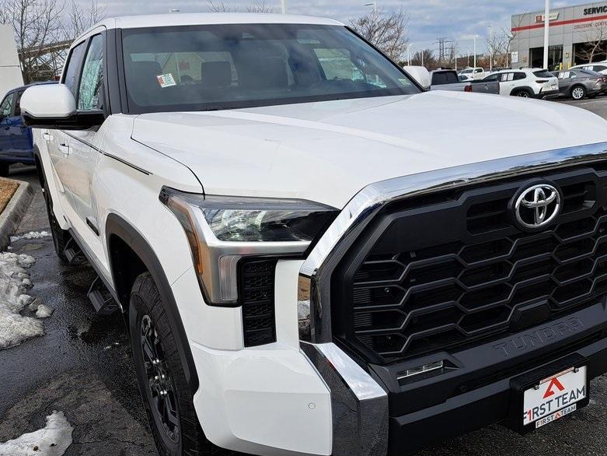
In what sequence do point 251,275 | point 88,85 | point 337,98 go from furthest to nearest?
point 88,85, point 337,98, point 251,275

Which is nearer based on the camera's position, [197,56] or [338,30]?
[197,56]

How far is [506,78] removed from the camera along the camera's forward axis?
27.7 metres

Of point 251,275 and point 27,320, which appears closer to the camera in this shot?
point 251,275

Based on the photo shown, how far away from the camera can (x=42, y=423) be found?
3106mm

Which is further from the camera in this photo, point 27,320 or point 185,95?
point 27,320

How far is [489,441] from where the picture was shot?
272 cm

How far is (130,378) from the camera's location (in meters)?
3.57

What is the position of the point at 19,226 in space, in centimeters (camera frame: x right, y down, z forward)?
(-391, -2, 823)

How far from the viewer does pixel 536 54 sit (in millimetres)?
61666

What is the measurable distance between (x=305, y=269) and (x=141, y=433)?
169 cm

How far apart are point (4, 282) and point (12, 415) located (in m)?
2.39

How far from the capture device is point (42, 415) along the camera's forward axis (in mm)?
3204

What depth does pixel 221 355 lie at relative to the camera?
6.12 ft

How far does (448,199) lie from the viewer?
1862 mm

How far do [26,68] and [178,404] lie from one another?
3449cm

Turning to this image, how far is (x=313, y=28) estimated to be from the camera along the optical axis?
155 inches

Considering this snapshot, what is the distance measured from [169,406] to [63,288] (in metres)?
3.35

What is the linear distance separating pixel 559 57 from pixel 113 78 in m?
64.1

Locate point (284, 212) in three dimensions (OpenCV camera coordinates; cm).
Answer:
(-6, -5, 183)

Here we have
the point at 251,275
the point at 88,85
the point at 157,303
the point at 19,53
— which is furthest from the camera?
the point at 19,53

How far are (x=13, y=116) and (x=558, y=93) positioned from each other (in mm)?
23686

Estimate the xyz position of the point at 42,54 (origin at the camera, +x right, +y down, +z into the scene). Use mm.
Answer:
(-14316, -9516, 32983)
